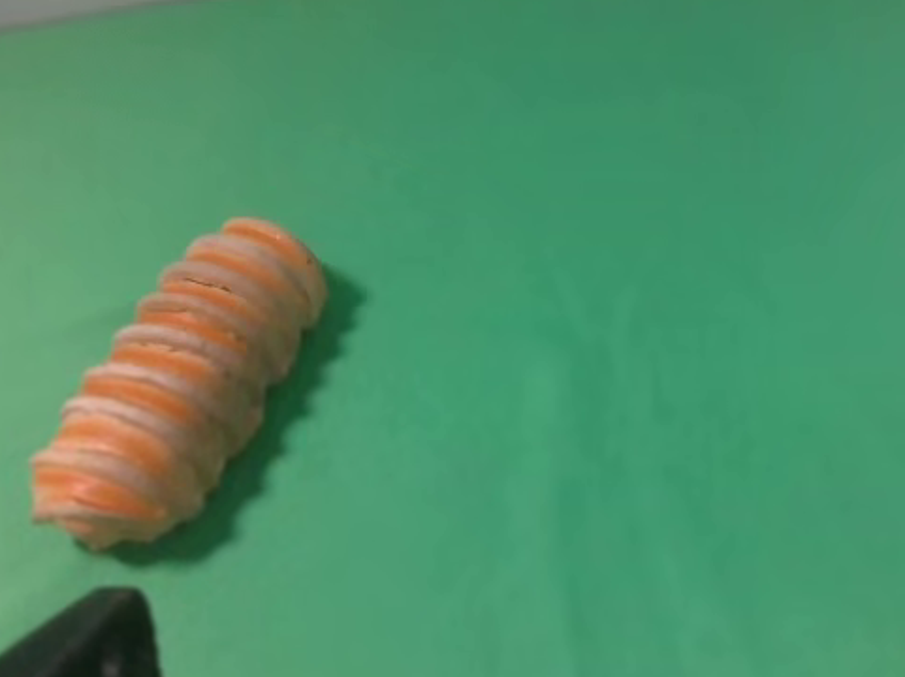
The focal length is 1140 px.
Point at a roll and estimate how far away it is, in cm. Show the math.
Position in the image: (174, 386)
Edges: (74, 538), (290, 237)
Apparent size = √((290 - 74)² + (538 - 237)²) = 370 px
Real size ≈ 13.9 cm
Distance from the camera = focal length · real size / apparent size = 1140 · 13.9 / 370 = 42.8 cm
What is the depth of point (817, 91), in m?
0.555
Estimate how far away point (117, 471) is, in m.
0.401
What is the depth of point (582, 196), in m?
0.525
